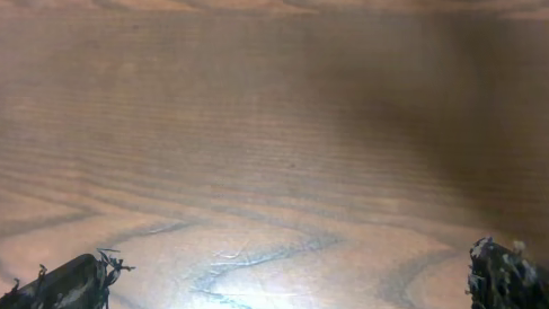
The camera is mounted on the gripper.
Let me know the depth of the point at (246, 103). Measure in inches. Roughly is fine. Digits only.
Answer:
12
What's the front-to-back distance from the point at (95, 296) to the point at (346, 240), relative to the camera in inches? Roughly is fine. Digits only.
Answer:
7
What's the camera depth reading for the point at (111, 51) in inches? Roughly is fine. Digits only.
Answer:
13
